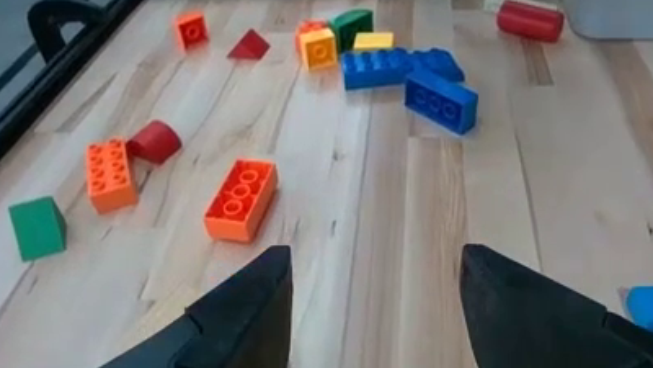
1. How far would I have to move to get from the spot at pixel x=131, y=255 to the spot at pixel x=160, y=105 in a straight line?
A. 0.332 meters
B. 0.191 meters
B. 0.191 meters
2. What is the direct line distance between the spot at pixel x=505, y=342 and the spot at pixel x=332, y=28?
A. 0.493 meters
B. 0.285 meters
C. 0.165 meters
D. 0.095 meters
A. 0.493 meters
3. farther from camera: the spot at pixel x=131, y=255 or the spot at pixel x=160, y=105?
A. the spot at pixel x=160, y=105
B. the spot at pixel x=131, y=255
A. the spot at pixel x=160, y=105
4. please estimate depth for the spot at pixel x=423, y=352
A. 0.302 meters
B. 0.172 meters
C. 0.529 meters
A. 0.302 meters
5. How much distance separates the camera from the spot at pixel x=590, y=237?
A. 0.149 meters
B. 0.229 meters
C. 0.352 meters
C. 0.352 meters
